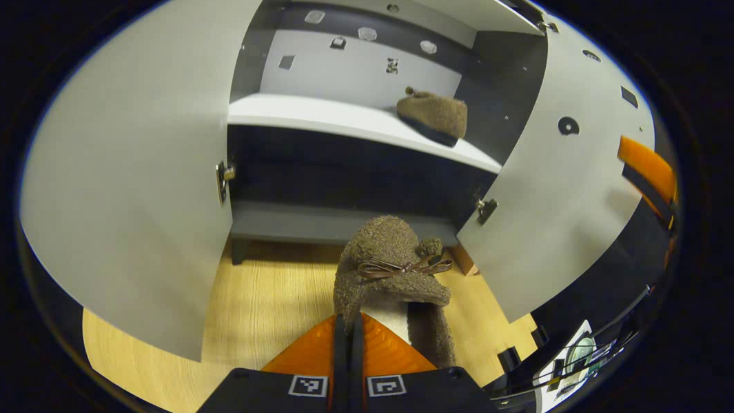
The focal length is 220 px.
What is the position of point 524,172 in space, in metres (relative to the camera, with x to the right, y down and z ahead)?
(0.295, -0.075, 0.330)

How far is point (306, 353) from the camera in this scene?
0.080 metres

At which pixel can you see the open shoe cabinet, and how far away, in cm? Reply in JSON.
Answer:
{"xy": [349, 116], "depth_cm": 31.4}

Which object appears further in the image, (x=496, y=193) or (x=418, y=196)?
(x=418, y=196)

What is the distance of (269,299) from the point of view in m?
0.359

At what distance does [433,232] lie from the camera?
470 mm

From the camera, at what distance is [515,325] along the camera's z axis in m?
0.426

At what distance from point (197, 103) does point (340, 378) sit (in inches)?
9.29

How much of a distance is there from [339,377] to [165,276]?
154mm

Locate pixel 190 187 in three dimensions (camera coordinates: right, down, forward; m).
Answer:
(-0.161, -0.023, 0.155)

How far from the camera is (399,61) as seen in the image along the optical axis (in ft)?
1.461

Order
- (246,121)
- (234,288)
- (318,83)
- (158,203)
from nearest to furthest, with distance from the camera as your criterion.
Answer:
(158,203) < (246,121) < (234,288) < (318,83)

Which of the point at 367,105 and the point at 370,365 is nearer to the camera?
the point at 370,365

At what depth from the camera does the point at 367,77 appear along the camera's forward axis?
18.27 inches

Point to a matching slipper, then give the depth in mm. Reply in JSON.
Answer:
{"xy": [434, 114], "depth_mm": 309}

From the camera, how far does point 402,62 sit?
448 millimetres

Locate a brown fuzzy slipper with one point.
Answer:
(393, 272)

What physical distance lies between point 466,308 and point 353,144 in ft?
1.851

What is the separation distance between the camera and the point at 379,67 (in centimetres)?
45.0

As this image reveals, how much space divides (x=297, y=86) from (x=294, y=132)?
0.135 meters
